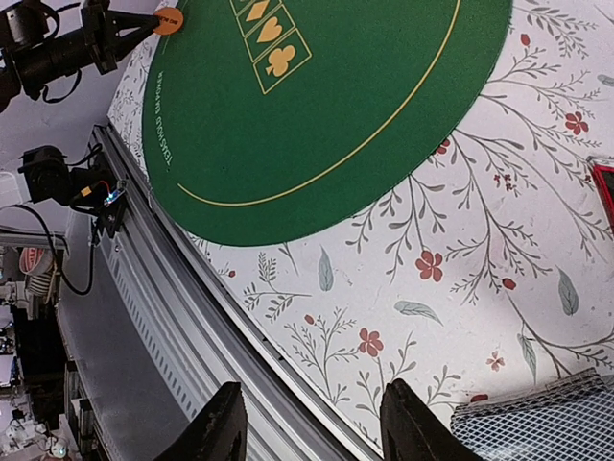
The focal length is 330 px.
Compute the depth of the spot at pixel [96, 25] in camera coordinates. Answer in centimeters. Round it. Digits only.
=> 30
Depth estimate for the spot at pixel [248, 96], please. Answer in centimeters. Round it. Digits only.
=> 28
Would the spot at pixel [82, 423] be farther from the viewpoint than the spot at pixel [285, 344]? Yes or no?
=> yes
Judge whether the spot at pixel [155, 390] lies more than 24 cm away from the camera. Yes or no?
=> yes
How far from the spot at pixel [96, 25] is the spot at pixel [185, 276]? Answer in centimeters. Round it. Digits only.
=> 34
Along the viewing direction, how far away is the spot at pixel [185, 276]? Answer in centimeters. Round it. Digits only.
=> 33
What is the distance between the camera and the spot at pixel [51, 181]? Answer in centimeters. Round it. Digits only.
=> 37
